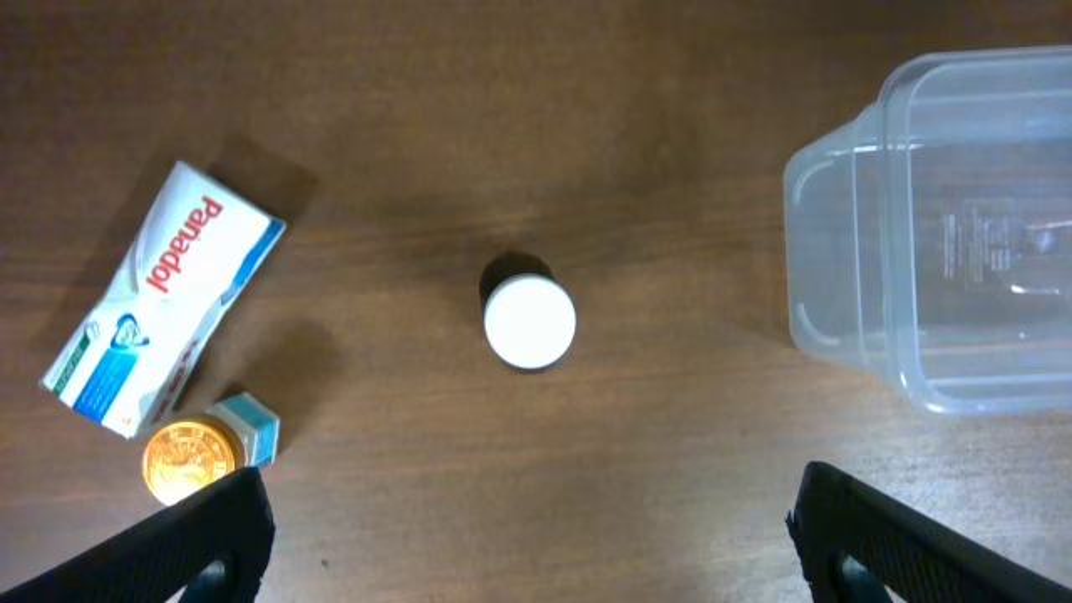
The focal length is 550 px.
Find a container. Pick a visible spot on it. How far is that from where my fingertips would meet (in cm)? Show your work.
Where the fingertips would meet: at (533, 495), depth: about 9.5 cm
Container: at (928, 191), depth: about 30.0 cm
Forward = object depth - fingertip depth = 30.0 - 9.5 = 20.5 cm
Right of the fingertips: about 21.8 cm
Down from the fingertips: about -9.6 cm
Straight-line distance = sqrt(forward^2 + right^2 + down^2) = sqrt(20.5^2 + 21.8^2 + (-9.6)^2) = 31.4 cm
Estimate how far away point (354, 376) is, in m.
0.283
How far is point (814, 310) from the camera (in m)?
0.274
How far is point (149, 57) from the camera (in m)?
0.276
